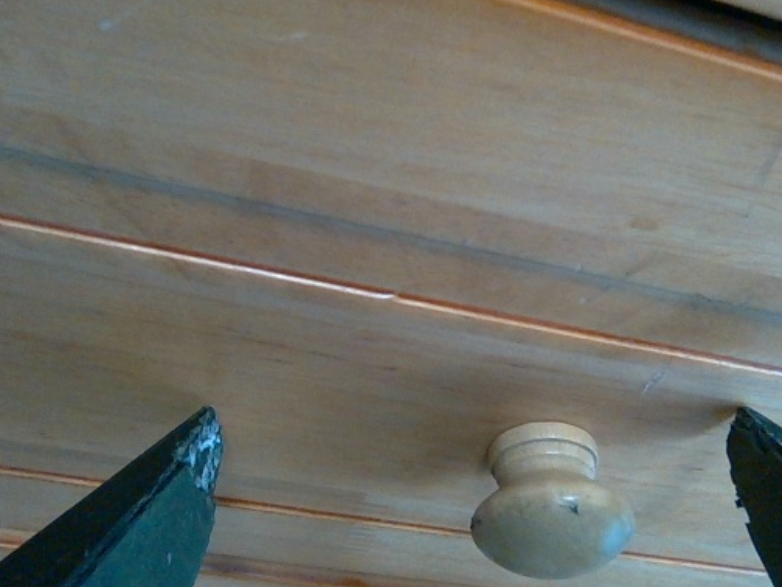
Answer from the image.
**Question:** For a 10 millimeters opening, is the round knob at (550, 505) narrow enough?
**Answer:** No.

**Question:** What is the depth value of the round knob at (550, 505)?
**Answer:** 0.090 meters.

